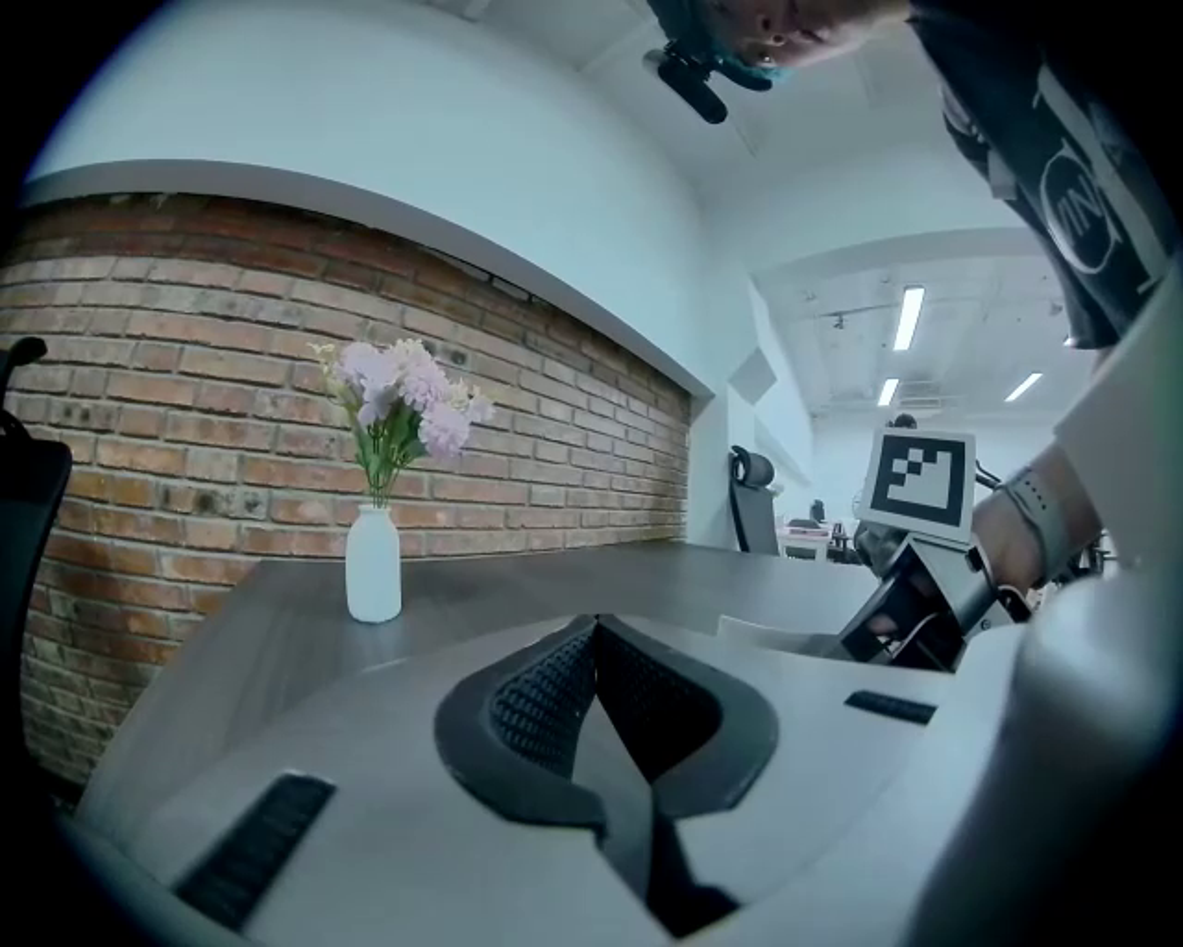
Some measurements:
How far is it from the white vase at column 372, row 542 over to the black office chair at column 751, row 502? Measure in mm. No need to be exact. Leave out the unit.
1187
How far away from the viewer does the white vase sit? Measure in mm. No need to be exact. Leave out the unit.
250
